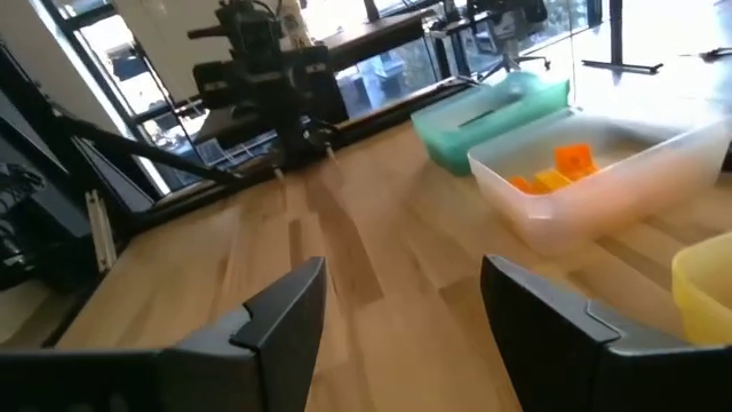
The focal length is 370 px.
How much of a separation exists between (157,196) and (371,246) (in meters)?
0.604

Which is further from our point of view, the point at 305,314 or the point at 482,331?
the point at 482,331

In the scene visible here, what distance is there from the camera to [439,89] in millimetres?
793

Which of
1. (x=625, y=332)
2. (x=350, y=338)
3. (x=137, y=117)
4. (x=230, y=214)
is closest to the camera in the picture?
(x=625, y=332)

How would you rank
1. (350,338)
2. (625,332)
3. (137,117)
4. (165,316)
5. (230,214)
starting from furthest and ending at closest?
1. (137,117)
2. (230,214)
3. (165,316)
4. (350,338)
5. (625,332)

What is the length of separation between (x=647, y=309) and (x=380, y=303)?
0.199 meters

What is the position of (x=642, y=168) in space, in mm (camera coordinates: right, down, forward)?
(207, -30, 282)

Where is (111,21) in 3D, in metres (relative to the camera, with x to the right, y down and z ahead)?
(-1.748, -1.242, 2.447)

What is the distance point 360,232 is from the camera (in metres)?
0.448

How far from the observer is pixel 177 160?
2.250 ft

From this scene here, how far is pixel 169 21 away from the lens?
2.414m

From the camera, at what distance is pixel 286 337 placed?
0.071 metres

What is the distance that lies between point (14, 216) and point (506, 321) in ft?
3.182

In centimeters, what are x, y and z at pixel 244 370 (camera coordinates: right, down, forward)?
(-1.9, 2.4, 5.4)

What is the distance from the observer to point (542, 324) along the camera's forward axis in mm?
75

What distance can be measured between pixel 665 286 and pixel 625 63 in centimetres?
340.6

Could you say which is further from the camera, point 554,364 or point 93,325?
point 93,325

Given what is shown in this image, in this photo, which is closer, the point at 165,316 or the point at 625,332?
the point at 625,332

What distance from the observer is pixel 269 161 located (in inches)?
29.48

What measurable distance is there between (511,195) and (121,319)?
1.582 ft

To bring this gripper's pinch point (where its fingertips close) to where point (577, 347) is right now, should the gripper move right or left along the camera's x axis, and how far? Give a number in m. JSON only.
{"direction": "right", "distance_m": 0.025}

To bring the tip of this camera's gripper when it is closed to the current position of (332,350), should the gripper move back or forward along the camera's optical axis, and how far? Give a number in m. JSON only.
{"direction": "forward", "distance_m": 0.197}

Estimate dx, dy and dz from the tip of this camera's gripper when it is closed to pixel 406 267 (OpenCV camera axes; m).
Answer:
(0.022, 0.040, 0.256)

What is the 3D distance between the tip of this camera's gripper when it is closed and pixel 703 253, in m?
0.186

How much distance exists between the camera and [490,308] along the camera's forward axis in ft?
0.326

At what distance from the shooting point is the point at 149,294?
49.4cm

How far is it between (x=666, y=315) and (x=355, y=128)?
0.628 metres
